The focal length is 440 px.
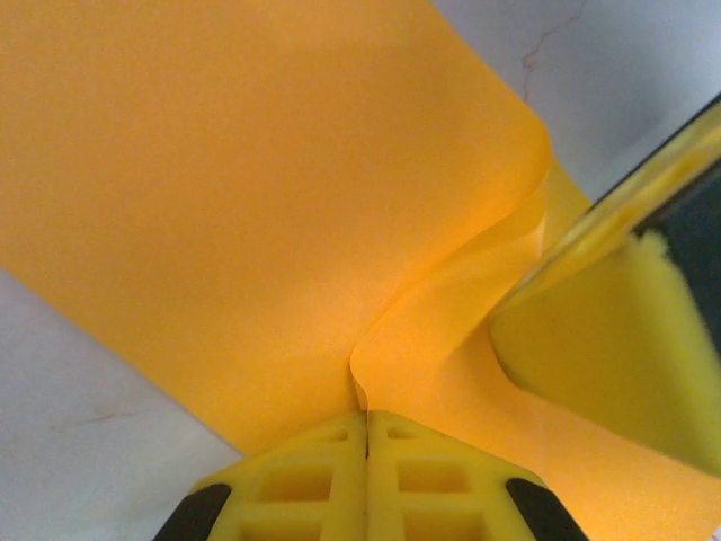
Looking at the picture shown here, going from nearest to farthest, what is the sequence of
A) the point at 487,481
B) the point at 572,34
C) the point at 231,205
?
the point at 487,481
the point at 231,205
the point at 572,34

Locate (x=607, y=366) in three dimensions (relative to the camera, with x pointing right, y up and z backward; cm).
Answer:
(3.6, -1.4, -6.4)

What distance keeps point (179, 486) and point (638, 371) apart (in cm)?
8.2

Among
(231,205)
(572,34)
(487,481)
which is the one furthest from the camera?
(572,34)

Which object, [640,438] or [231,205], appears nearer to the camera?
[640,438]

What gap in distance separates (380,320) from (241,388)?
0.032 meters

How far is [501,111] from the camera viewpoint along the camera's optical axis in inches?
4.21

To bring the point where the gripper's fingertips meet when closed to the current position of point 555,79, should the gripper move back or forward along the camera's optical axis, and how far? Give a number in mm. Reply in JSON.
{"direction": "forward", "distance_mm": 19}

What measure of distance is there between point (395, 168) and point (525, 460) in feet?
0.259

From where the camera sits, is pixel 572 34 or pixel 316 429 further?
pixel 572 34

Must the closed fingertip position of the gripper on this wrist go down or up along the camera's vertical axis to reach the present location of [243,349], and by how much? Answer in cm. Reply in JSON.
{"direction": "up", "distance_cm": 1.9}

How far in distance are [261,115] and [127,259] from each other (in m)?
0.038

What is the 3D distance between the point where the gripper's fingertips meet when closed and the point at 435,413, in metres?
0.018

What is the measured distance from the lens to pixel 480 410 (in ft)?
0.348

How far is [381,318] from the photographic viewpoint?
0.320 feet

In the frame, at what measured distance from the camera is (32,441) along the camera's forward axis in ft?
0.253

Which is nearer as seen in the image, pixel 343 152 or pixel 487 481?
pixel 487 481

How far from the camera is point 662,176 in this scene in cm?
7.0

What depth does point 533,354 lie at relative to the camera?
78 mm

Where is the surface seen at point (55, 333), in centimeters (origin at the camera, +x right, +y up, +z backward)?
(-5.4, -1.1, -7.8)

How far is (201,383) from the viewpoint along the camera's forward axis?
0.086m

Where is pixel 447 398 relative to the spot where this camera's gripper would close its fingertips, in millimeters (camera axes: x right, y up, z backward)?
(19, 5, -10)

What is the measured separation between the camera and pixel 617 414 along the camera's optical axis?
6.6cm

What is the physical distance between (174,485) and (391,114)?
3.46 inches

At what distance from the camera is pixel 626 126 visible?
12.0 centimetres

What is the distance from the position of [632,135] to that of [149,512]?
0.481 ft

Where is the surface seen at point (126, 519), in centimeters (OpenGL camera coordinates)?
(-4.4, -4.7, -8.2)
